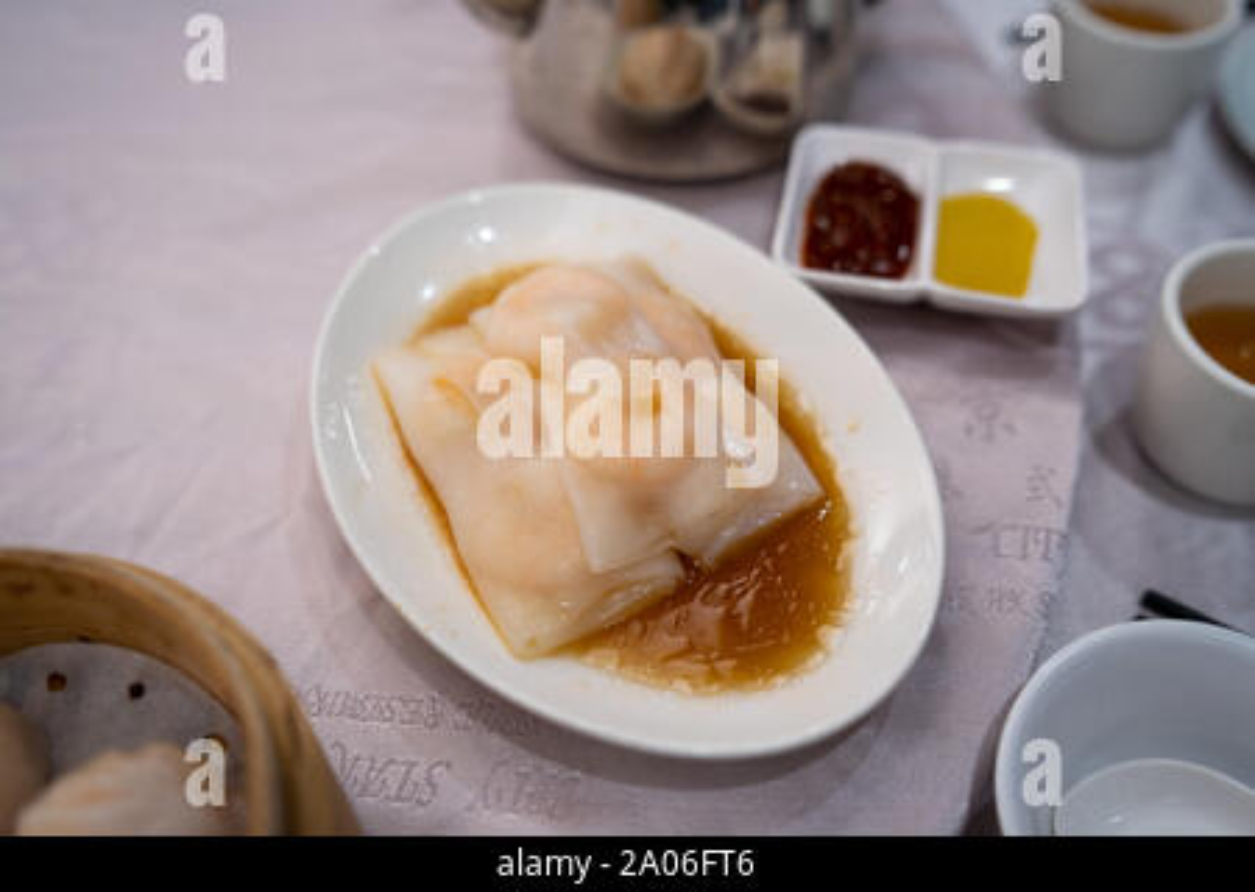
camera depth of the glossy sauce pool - 21.9 inches
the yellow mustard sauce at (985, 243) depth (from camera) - 26.0 inches
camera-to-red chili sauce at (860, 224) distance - 25.9 inches
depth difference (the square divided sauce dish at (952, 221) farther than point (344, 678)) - 4.6 inches
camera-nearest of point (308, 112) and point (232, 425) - Point (232, 425)
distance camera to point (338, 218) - 26.8 inches
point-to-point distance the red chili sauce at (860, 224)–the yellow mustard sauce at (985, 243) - 2.0 inches
